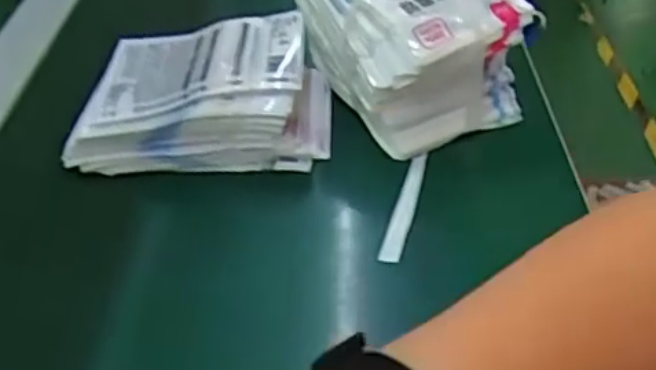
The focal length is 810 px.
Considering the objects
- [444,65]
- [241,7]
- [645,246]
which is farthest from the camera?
[241,7]

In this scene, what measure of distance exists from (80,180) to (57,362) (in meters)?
0.131

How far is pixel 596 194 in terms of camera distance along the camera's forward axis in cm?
97.7

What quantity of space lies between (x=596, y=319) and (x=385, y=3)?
0.280 metres

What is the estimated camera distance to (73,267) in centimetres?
56.3

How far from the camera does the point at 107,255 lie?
560 mm

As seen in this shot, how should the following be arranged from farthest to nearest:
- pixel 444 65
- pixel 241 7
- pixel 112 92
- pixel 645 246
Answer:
1. pixel 241 7
2. pixel 112 92
3. pixel 444 65
4. pixel 645 246

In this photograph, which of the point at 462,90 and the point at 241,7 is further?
the point at 241,7

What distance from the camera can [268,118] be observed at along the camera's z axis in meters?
0.529

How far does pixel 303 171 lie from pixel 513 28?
170 mm

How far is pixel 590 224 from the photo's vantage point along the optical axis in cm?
33.6

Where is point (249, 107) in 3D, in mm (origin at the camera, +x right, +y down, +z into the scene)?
(-50, -50, 531)

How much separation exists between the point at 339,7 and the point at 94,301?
25.7 cm

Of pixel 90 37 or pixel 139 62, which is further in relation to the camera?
pixel 90 37

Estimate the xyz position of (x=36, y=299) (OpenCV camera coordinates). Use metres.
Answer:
(-0.193, 0.075, 0.574)

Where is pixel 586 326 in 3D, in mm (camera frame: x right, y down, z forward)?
(98, 54, 302)

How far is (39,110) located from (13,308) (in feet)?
1.925

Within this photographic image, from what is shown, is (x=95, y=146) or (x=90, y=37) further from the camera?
(x=90, y=37)

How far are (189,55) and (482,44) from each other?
8.75 inches

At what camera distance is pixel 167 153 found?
0.546m

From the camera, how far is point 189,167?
0.551 metres

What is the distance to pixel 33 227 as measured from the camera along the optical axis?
55.2cm

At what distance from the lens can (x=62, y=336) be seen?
583mm
